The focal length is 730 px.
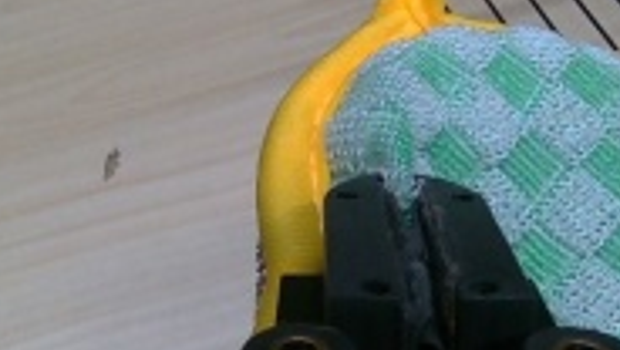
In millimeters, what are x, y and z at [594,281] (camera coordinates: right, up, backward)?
(47, -18, -119)

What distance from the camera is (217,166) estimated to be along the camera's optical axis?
300 millimetres

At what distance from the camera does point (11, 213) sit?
289mm

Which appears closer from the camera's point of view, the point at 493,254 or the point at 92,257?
the point at 493,254

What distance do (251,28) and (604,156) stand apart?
0.231 meters

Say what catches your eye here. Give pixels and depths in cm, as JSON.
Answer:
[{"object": "pot holder", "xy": [584, 203], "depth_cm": 12.8}]

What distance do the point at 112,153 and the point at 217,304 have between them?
0.271 ft

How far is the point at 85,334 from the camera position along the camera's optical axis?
26.1 cm

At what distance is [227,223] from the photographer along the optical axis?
0.284m

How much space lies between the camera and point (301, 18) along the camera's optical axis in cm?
34.4

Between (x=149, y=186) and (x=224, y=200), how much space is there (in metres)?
0.031

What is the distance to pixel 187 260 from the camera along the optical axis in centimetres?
27.6

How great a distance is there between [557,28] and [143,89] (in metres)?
0.190

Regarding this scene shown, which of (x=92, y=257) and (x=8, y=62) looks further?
(x=8, y=62)

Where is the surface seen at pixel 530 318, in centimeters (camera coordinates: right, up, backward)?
(2.4, -1.5, -7.8)

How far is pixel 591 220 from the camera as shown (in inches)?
4.98

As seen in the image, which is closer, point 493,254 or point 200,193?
point 493,254

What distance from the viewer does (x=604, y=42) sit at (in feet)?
1.084
